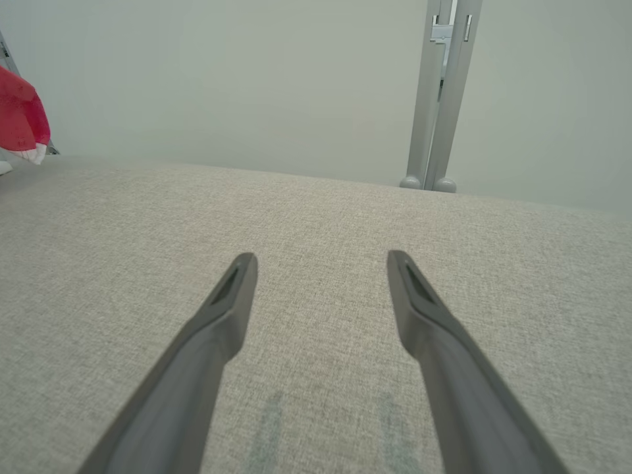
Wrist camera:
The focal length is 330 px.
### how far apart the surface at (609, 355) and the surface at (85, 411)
About 9.8 in

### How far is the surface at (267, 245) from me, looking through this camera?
About 9.2 in

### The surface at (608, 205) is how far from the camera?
About 21.8 in

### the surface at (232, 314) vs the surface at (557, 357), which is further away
The surface at (557, 357)

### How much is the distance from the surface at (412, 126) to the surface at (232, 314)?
About 22.6 in

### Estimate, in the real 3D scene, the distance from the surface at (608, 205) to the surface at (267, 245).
About 24.7 in

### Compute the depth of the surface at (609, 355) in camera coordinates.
About 6.2 in

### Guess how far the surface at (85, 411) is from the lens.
About 5.6 in

